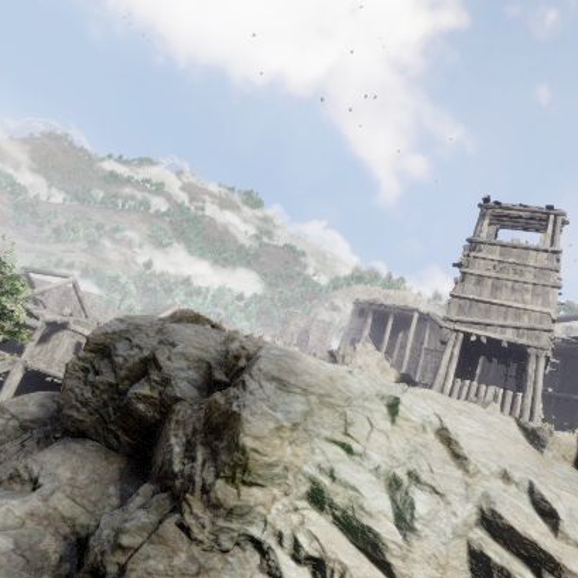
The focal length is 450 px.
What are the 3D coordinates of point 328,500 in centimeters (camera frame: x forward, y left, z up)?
(782, -72, -361)

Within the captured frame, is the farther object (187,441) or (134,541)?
(187,441)

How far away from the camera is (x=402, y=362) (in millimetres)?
35968

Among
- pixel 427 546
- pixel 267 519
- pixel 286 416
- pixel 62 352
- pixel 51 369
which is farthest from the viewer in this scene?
pixel 62 352

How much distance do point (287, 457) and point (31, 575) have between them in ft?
16.7

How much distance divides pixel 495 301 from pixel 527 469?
891cm

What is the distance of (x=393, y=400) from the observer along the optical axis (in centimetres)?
953

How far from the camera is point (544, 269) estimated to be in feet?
51.9

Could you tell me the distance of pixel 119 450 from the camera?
12.5m

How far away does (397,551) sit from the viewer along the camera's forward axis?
7.20 meters

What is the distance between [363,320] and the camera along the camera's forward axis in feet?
133

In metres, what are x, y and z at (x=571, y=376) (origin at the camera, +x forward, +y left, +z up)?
(21.58, -14.23, -4.45)

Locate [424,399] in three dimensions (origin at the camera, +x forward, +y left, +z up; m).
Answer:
(9.70, -2.99, -2.42)

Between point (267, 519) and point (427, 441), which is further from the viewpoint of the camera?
point (427, 441)

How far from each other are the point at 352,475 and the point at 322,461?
586 mm

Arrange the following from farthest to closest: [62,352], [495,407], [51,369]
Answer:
[62,352]
[51,369]
[495,407]

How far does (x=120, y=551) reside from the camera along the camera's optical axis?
7.45m

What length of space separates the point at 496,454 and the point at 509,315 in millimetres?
8775

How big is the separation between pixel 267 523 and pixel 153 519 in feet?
6.42

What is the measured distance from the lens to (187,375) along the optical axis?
12282 millimetres

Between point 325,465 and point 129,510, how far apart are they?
377 centimetres

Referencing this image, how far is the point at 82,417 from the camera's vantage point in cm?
1305

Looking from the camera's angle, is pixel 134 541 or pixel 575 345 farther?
pixel 575 345
